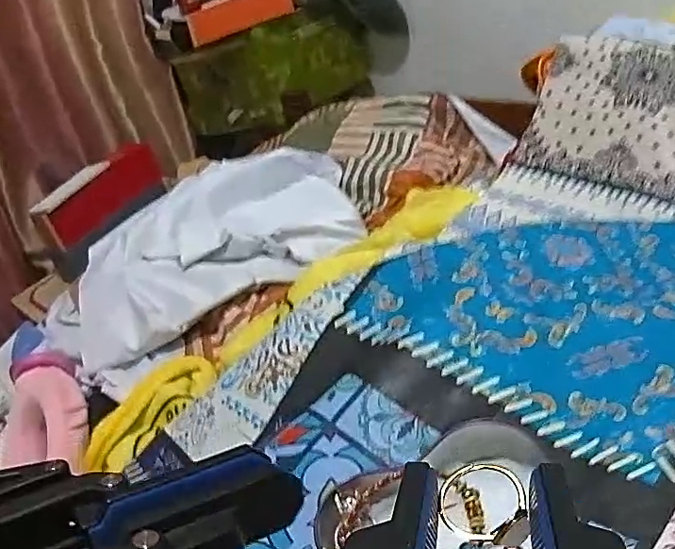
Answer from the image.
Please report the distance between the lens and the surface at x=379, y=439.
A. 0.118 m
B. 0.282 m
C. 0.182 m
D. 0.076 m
B
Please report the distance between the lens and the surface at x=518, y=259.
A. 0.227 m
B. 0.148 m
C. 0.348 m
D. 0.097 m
C
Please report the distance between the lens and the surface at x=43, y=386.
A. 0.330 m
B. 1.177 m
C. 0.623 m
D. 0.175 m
C
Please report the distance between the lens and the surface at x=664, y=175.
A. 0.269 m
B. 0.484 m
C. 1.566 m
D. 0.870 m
B
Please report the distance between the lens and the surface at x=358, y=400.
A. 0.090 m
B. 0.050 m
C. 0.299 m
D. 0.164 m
C
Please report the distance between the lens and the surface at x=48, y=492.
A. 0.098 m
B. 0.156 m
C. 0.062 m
B
